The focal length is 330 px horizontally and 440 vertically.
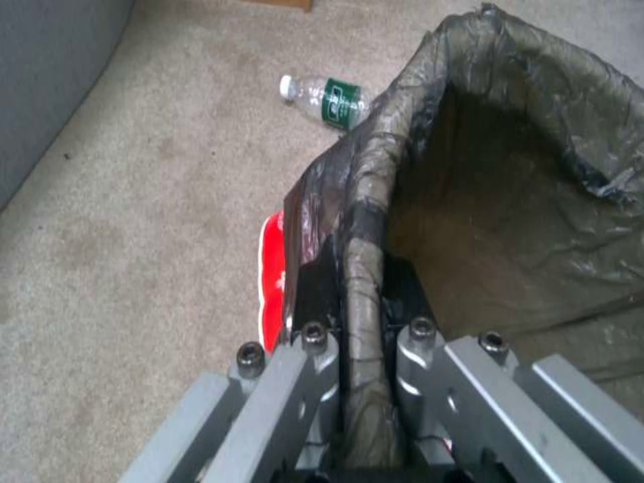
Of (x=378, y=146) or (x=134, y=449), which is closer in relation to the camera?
(x=378, y=146)

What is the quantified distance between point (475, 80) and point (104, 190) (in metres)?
0.56

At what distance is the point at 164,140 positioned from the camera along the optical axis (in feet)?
1.89

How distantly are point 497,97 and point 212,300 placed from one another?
0.39 metres

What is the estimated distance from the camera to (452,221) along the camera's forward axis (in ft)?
0.68

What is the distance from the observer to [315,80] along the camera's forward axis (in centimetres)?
62.3

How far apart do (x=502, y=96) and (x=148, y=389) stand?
42.5cm

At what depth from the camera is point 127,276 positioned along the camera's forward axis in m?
0.46

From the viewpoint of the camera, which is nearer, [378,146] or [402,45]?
[378,146]

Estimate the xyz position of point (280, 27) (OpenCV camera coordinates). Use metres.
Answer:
(-0.098, -0.367, 0.750)

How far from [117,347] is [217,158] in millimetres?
264

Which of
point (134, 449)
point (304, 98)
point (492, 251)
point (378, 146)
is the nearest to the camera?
point (378, 146)

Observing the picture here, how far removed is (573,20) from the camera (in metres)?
0.84

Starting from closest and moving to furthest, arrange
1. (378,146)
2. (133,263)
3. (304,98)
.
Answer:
(378,146)
(133,263)
(304,98)

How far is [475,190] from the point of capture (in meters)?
0.20

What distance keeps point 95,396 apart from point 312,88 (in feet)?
1.60

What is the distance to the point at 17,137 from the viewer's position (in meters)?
0.49

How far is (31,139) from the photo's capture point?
51.2 cm

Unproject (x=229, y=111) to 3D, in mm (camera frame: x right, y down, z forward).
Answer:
(-176, -184, 614)

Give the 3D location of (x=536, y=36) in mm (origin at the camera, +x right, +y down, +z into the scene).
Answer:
(101, -74, 157)

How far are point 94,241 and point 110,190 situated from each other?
0.07 m

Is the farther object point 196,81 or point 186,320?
point 196,81

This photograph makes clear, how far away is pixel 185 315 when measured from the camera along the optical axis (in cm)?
44.0
